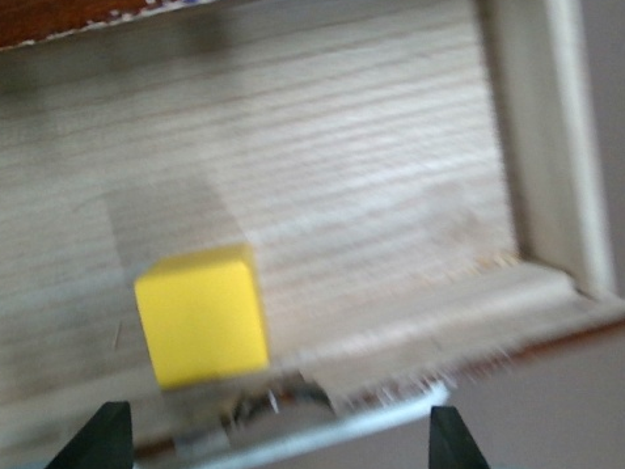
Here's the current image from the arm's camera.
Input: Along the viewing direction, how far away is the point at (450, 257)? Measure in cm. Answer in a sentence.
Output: The point at (450, 257) sits 27.7 cm from the camera.
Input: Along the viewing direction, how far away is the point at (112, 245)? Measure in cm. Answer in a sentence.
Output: The point at (112, 245) sits 25.5 cm from the camera.
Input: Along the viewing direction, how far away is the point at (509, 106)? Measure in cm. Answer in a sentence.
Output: The point at (509, 106) sits 26.7 cm from the camera.
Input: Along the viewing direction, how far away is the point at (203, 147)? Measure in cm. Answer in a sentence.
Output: The point at (203, 147) sits 25.3 cm from the camera.
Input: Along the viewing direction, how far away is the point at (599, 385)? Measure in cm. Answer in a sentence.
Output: The point at (599, 385) sits 40.4 cm from the camera.
